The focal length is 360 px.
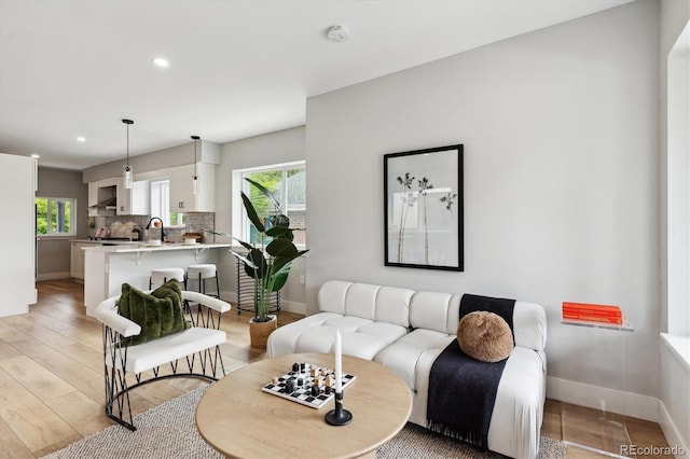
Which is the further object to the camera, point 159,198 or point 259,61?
point 159,198

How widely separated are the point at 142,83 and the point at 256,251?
195cm

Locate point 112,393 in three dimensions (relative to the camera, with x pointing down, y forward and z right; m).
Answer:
(1.08, 2.36, -1.52)

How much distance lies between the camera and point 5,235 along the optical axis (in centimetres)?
502

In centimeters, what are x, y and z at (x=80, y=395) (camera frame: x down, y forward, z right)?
(119, 259, -190)

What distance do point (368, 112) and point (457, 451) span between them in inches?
109

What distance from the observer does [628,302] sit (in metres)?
2.29

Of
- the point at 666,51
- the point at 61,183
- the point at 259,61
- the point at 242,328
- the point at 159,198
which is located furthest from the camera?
the point at 61,183

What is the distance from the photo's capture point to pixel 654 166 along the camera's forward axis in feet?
7.25

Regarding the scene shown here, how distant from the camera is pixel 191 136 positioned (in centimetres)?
549

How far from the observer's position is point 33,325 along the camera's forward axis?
443 centimetres

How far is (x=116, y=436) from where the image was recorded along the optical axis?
6.83 ft

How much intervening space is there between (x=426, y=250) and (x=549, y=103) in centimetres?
139

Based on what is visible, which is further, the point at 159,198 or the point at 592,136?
the point at 159,198

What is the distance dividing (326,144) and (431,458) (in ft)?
9.29

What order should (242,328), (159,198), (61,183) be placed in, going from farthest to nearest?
(61,183), (159,198), (242,328)

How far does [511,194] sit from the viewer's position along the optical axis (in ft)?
8.77

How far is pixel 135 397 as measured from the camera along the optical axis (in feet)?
8.46

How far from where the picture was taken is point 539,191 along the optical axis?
2.56m

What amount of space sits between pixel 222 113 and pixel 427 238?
2.97 m

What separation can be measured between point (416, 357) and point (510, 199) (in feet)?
4.45

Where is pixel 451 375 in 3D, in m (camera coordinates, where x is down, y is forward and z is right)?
(0.81, 1.99, 0.59)

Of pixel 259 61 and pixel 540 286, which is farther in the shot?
pixel 259 61
